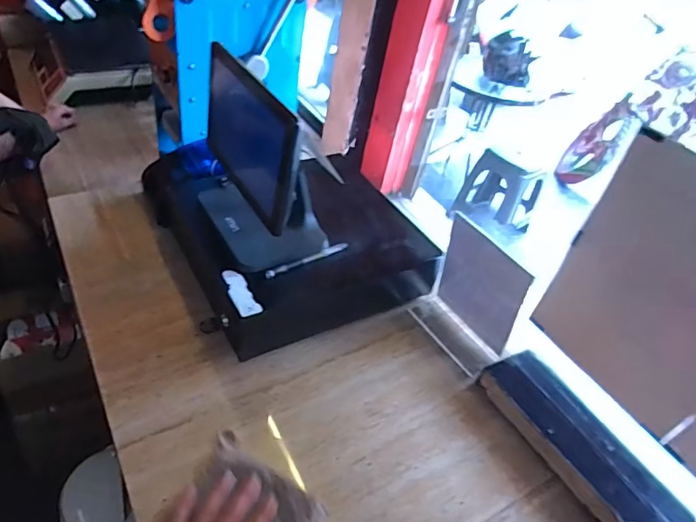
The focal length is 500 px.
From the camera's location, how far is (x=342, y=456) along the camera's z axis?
0.636 m

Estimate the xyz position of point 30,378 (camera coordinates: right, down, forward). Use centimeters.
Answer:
(-82.1, 30.4, 121.5)

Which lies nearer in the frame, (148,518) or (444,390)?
(148,518)

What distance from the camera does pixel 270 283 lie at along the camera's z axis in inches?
27.59

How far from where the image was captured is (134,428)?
1.976 ft

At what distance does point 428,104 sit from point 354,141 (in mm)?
441

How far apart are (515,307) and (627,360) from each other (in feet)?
0.505

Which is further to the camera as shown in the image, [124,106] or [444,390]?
[124,106]

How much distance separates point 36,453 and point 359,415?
1.153m

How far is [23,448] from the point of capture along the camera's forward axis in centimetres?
132.2

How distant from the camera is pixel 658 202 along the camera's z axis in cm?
53.5

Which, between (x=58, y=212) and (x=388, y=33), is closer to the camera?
(x=58, y=212)

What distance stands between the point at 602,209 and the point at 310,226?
1.273 ft

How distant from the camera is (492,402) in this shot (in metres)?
0.736

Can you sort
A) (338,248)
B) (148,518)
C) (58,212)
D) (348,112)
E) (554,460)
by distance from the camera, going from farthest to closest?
(348,112) > (58,212) > (338,248) > (554,460) > (148,518)

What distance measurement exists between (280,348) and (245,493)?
8.59 inches

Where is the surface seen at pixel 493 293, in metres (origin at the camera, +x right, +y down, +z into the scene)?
(0.207, 0.047, 0.735)

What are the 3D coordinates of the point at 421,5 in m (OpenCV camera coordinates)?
(0.330, -1.165, 2.304)

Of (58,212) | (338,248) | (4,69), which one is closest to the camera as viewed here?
(338,248)

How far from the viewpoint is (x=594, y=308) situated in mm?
613

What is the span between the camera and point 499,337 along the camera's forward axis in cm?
75.6

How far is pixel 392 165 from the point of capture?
9.102 feet

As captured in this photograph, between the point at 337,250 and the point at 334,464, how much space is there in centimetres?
30.6
